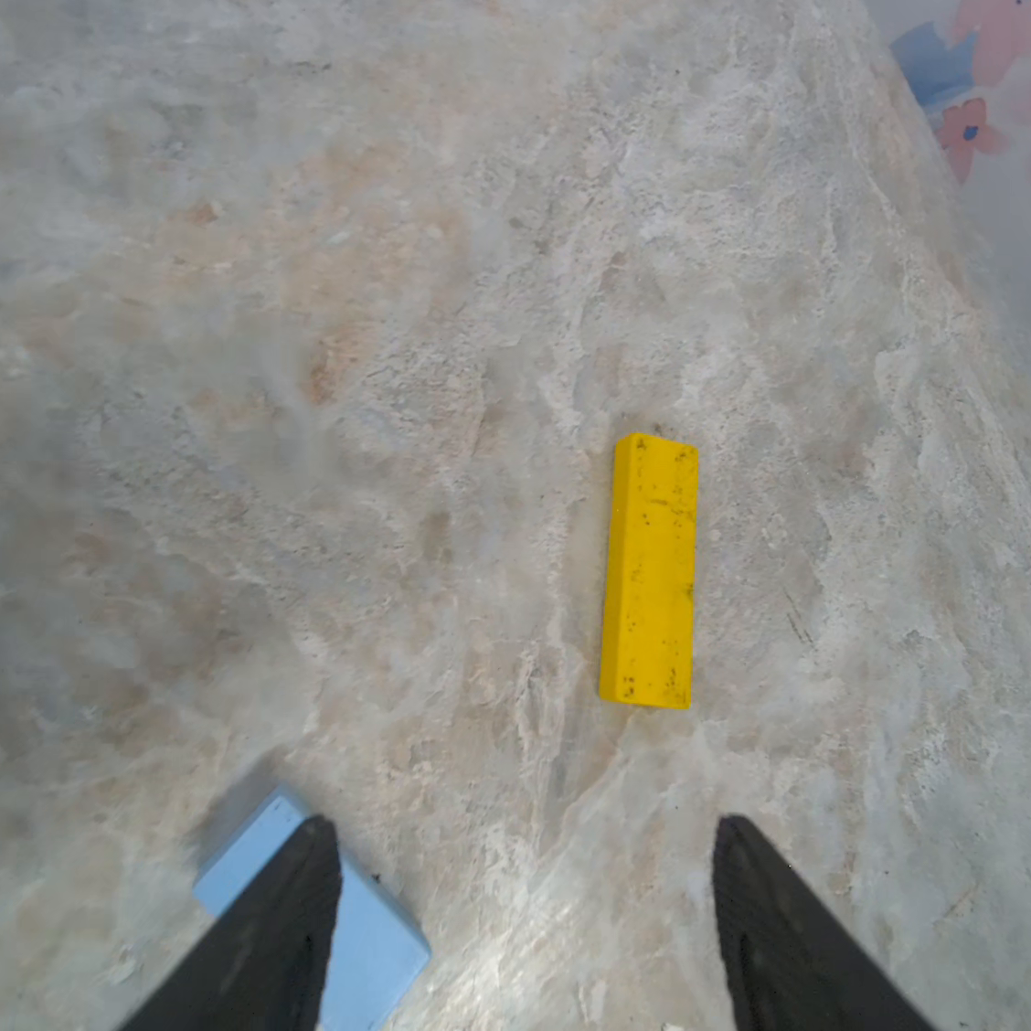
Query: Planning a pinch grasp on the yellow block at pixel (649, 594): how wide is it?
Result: approx. 3.2 cm
